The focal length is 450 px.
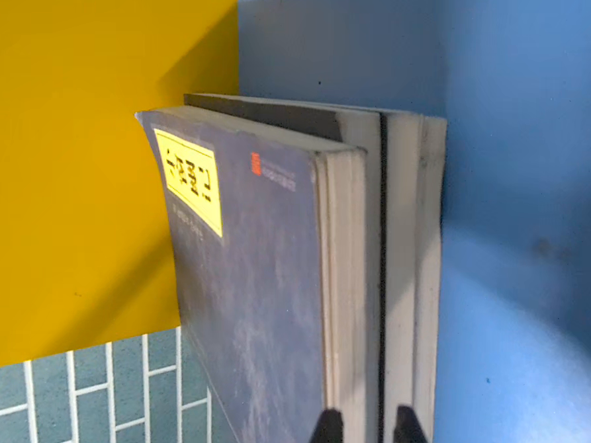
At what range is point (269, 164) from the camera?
11.5 centimetres

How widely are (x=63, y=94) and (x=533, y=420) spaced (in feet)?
0.799

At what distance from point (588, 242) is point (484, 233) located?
0.089 ft

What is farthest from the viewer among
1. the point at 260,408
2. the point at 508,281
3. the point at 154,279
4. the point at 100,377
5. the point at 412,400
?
the point at 100,377

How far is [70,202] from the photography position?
255mm

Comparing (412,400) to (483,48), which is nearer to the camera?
(483,48)

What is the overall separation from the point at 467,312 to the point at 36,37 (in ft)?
0.759

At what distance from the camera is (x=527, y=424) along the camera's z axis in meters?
0.105

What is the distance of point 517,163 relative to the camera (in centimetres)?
9.7

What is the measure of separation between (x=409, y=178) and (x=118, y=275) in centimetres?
21.1

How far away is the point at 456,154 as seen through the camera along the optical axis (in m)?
0.114

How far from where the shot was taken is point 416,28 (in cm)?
12.3

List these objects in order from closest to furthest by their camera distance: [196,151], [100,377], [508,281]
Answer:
1. [508,281]
2. [196,151]
3. [100,377]

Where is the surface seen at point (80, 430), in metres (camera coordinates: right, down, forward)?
(-0.261, 0.240, 0.632)

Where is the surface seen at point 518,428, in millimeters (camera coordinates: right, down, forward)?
(54, 47, 107)

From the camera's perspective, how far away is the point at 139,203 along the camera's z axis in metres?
0.268

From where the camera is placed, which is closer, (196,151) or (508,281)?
(508,281)

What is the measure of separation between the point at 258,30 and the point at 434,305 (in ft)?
0.569

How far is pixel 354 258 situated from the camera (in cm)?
10.2

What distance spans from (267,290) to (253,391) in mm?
45

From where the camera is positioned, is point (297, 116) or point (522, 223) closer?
point (522, 223)

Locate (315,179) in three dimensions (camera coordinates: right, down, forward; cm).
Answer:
(0.5, -0.8, 9.5)

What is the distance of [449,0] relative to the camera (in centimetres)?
11.0
